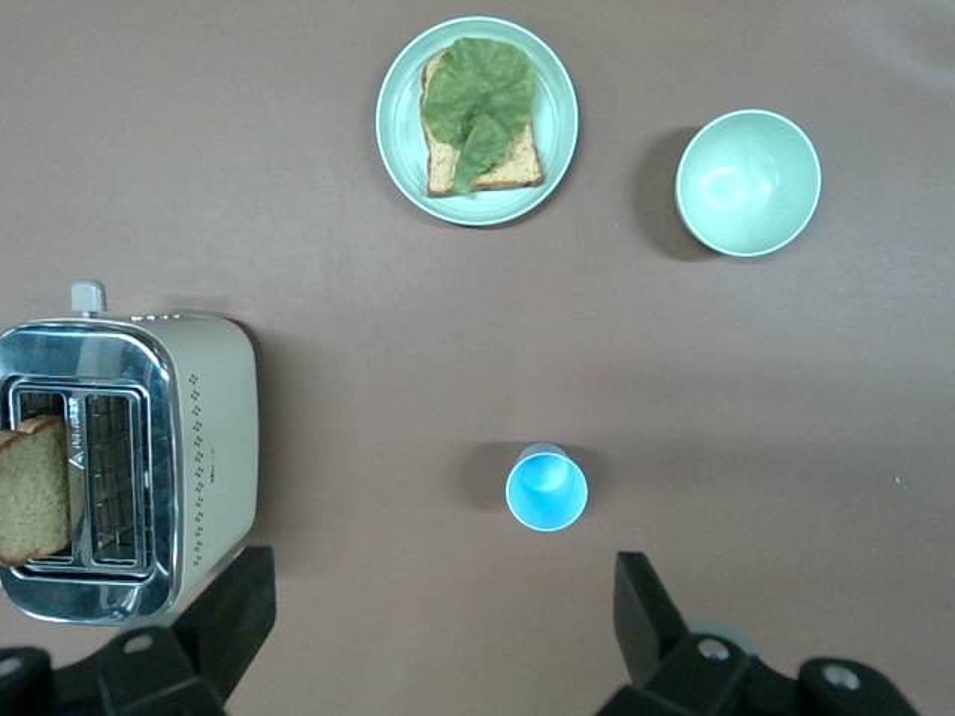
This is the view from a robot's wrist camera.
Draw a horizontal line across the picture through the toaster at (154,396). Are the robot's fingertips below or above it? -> below
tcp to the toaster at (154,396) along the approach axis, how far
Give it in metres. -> about 0.284 m
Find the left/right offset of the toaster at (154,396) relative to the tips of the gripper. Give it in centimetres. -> 24.5 cm to the left
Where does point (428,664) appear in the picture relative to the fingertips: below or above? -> below
